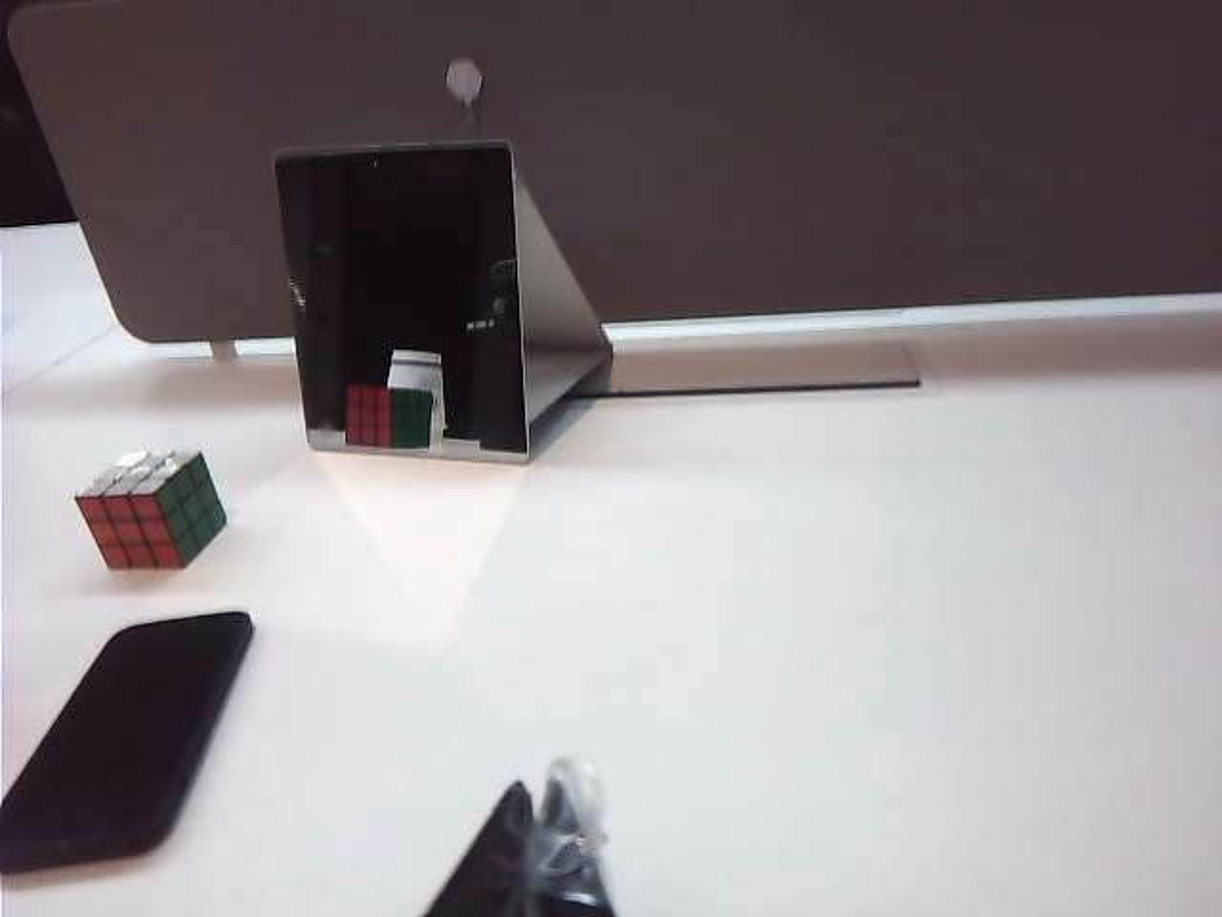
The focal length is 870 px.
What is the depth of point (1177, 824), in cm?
33.9
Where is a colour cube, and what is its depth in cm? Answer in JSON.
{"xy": [149, 511], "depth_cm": 54.9}
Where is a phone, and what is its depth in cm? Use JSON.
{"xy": [100, 791], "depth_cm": 39.3}
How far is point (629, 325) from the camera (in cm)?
86.8
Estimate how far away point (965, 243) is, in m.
0.762
